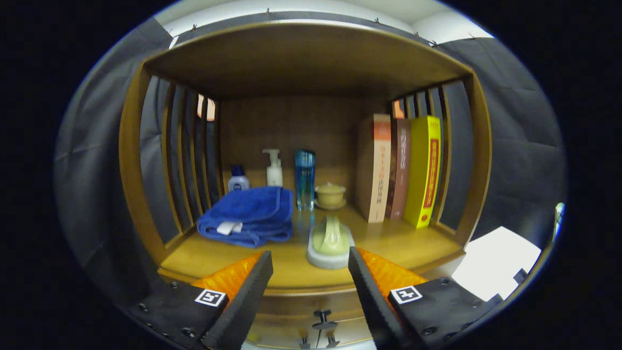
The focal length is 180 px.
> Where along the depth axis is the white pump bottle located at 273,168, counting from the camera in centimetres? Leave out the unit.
47.7
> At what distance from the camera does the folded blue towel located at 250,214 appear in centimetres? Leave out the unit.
31.1
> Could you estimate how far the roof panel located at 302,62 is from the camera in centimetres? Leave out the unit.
25.7
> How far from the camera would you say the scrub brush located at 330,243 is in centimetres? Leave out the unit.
24.5
